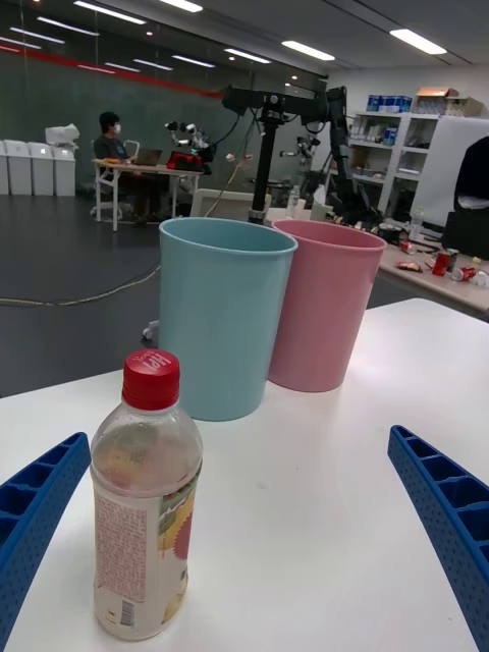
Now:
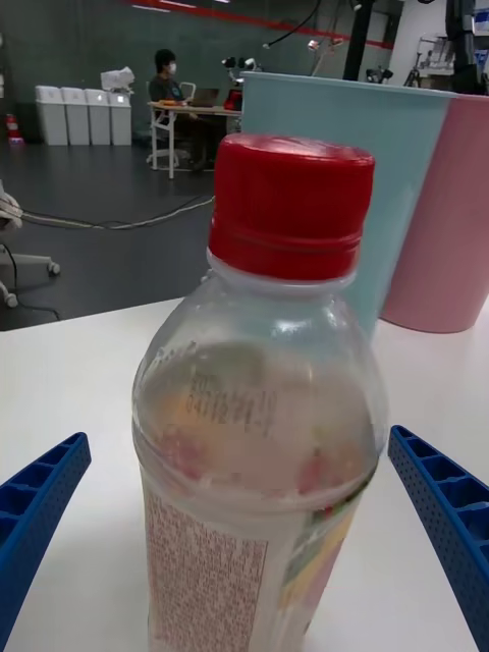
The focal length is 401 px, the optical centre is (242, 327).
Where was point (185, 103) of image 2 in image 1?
[129, 161]
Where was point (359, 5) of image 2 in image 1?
[264, 133]
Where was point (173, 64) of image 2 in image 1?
[118, 125]
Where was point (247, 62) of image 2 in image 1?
[188, 127]
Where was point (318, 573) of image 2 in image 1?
[178, 533]
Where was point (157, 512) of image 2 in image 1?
[100, 504]
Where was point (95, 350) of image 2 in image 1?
[51, 417]
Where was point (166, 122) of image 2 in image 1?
[110, 179]
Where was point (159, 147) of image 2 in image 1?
[103, 199]
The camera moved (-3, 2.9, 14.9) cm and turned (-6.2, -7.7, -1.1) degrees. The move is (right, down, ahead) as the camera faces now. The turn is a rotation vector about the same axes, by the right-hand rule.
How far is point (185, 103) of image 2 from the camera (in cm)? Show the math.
Same point in image 1: (129, 161)
Lens distortion: small
With the camera's turn undone = (129, 161) rotated by (6.2, 7.7, 1.1) degrees = (185, 112)
Parallax in y = 112 - 103 = 9 px, too small to triangulate
Depth ≈ 447.5 cm
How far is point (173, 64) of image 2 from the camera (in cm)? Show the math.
Same point in image 1: (118, 125)
Lens distortion: small
With the camera's turn undone = (118, 125) rotated by (6.2, 7.7, 1.1) degrees = (174, 73)
Parallax in y = 73 - 64 = 9 px, too small to triangulate
Depth ≈ 459.4 cm
